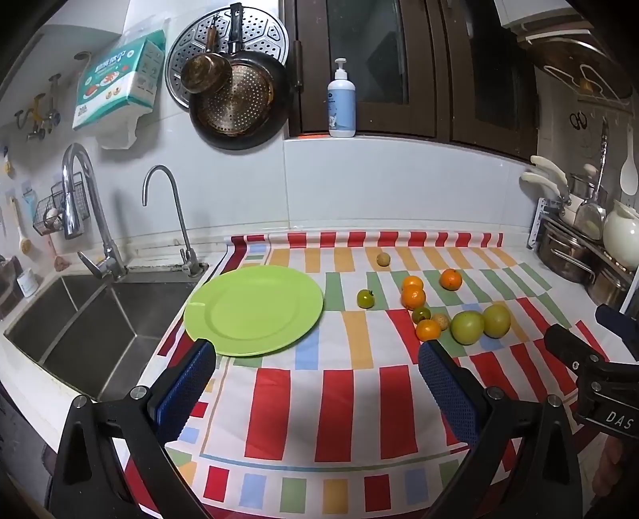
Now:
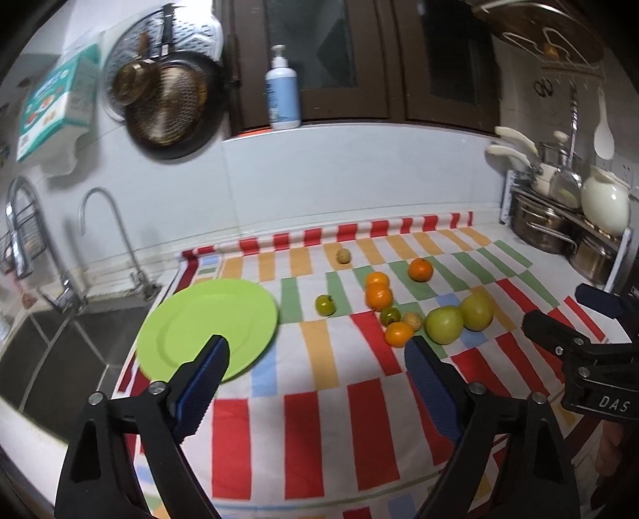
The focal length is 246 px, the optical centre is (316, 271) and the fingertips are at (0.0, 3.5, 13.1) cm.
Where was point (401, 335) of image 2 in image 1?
[430, 331]
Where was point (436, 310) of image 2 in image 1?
[462, 313]
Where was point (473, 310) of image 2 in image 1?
[493, 319]
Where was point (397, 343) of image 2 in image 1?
[426, 338]
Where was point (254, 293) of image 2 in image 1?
[300, 281]
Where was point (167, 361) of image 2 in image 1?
[213, 330]
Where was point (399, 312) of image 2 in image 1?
[430, 312]
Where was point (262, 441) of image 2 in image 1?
[298, 409]
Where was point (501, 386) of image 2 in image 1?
[511, 388]
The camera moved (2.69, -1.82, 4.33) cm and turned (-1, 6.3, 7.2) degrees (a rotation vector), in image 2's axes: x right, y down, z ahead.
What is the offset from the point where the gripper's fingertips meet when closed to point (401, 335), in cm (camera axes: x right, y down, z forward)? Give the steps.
Match in image 1: (430, 331)
Lens distortion: large, but it has little effect on this depth
Corrected for the turn = (430, 331) rotated by (1, -6.3, -7.2) degrees = (404, 312)
Disparity in y = 312 - 335 = -23 px
Pixels from centre = 312 - 271 = 41 px
Depth = (focal length × move down - pixels from centre × move ahead) / disparity = (246 × (-1.82) - 41 × 4.33) / (-23) = (-447.72 - 177.53) / (-23) = -625.25 / (-23) = 27.2 cm
Right of the camera ≈ 10.1 cm
Down from the camera ≈ 7.6 cm
From the fingertips = (right, down, depth) - fingertips = (10.1, 7.6, 27.2) - (0.0, 3.5, 13.1) = (10.1, 4.1, 14.1) cm
Between the fingers? no
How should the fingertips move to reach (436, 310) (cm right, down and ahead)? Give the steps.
Match in image 1: (462, 313)
Lens distortion: large, but it has little effect on this depth
Corrected for the turn = (462, 313) rotated by (1, -6.3, -7.2) degrees = (431, 290)
Disparity in y = 290 - 310 = -20 px
Pixels from centre = 290 - 271 = 19 px
Depth = (focal length × move down - pixels from centre × move ahead) / disparity = (246 × (-1.82) - 19 × 4.33) / (-20) = (-447.72 - 82.27) / (-20) = -529.99 / (-20) = 26.5 cm
Right of the camera ≈ 14.3 cm
Down from the camera ≈ 4.6 cm
From the fingertips = (right, down, depth) - fingertips = (14.3, 4.6, 26.5) - (0.0, 3.5, 13.1) = (14.3, 1.1, 13.4) cm
Between the fingers? no
